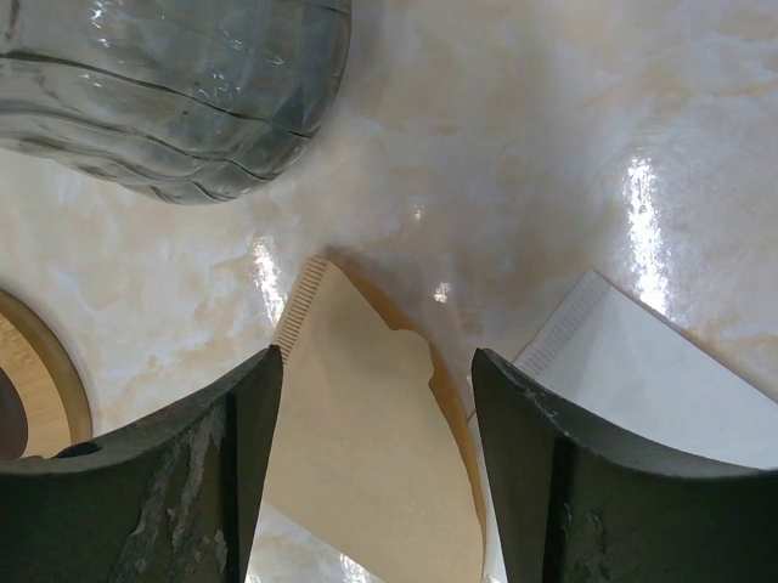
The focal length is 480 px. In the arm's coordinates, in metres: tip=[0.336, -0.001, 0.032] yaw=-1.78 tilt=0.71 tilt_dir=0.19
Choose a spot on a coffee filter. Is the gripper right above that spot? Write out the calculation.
Coffee filter: at (365, 462)
Spot straight below the gripper: (390, 345)
Offset right in the picture: about -0.012 m
Offset up in the picture: about -0.051 m
Picture right, in the arm's axes = (cos(yaw), sin(yaw)) = (cos(-1.78), sin(-1.78)) = (-0.208, -0.978)
Picture up, in the arm's axes = (-sin(yaw), cos(yaw)) = (0.978, -0.208)
Move = offset right * picture right + offset up * picture up = -0.012 * (-0.208, -0.978) + (-0.051) * (0.978, -0.208) = (-0.047, 0.022) m
New position = tip + move = (0.336, -0.001) + (-0.047, 0.022) = (0.289, 0.021) m
Length of the move = sqrt((-0.047)^2 + 0.022^2) = 0.052 m
Lined up (within 0.02 m)? 0.052 >= 0.02, so no
